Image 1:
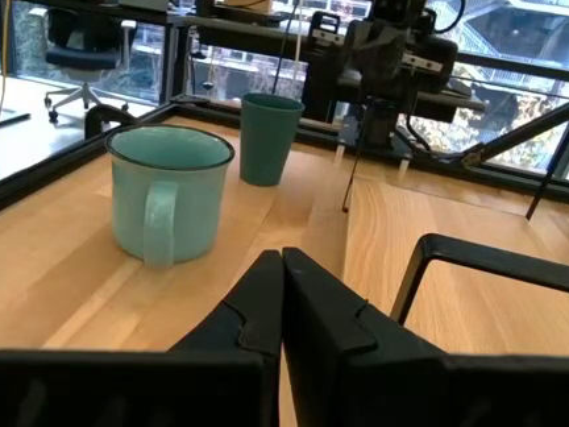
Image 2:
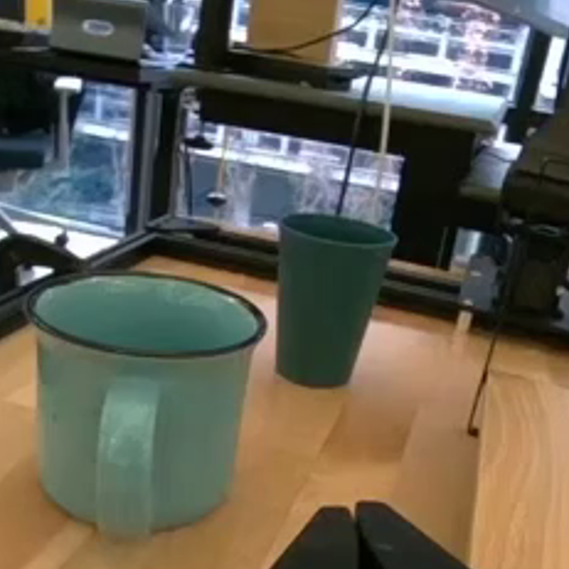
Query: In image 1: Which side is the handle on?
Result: Left.
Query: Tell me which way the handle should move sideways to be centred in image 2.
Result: Right.
